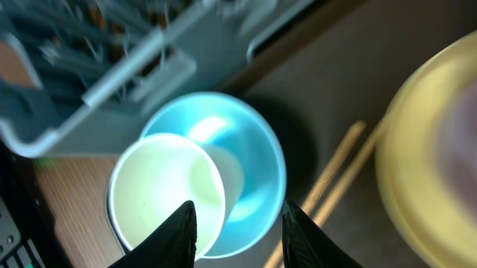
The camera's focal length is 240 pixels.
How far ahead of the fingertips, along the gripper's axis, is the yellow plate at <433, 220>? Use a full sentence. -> Along the gripper's pointing direction, the yellow plate at <433, 220> lies ahead of the fingertips by 6.4 cm.
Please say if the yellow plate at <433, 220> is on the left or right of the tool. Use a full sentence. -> The lateral correction needed for the yellow plate at <433, 220> is to the right.
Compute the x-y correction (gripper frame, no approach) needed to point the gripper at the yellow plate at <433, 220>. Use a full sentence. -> The in-plane displacement from the gripper axis to the yellow plate at <433, 220> amounts to 14.6 cm right and 6.2 cm down.
